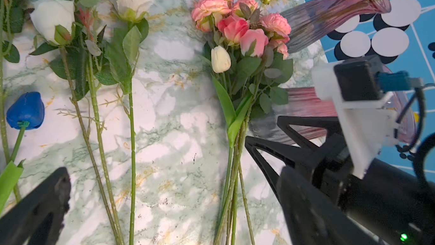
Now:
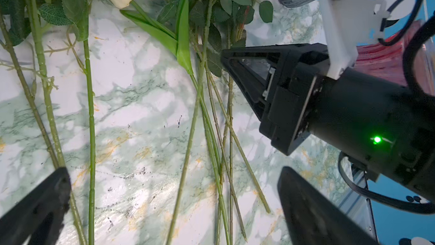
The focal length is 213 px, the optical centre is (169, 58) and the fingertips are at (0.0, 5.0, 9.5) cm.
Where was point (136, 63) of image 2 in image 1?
[157, 110]
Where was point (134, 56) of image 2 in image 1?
[155, 105]
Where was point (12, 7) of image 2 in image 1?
[78, 75]
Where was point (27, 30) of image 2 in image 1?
[86, 89]
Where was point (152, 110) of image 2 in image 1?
[171, 148]
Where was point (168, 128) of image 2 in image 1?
[185, 164]
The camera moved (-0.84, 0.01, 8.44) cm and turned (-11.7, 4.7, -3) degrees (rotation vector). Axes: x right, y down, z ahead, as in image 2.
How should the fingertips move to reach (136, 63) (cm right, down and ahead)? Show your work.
Match in image 1: (157, 110)
Lens distortion: small
Without the rotation = (157, 110) rotated by (11.7, -4.7, 3) degrees = (138, 65)
Disparity in x = 138 - 136 = 2 px, too small to triangulate
Depth ≈ 27.2 cm
Right of the camera = (x - centre x) · depth / focal length = (136 - 169) · 27.2 / 213 = -4.2 cm
Down from the camera = (y - centre y) · depth / focal length = (63 - 58) · 27.2 / 213 = 0.6 cm
Offset = (right, down, depth) - fingertips = (-4.2, 0.6, 27.2) - (0.0, 5.0, 9.5) = (-4.2, -4.4, 17.7) cm
Between the fingers? no
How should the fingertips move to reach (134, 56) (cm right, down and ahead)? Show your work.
Match in image 1: (155, 105)
Lens distortion: small
Without the rotation = (155, 105) rotated by (11.7, -4.7, 3) degrees = (137, 60)
Disparity in y = 60 - 56 = 4 px, too small to triangulate
Depth ≈ 27.1 cm
Right of the camera = (x - centre x) · depth / focal length = (134 - 169) · 27.1 / 213 = -4.5 cm
Down from the camera = (y - centre y) · depth / focal length = (56 - 58) · 27.1 / 213 = -0.3 cm
Offset = (right, down, depth) - fingertips = (-4.5, -0.3, 27.1) - (0.0, 5.0, 9.5) = (-4.5, -5.3, 17.6) cm
Between the fingers? no
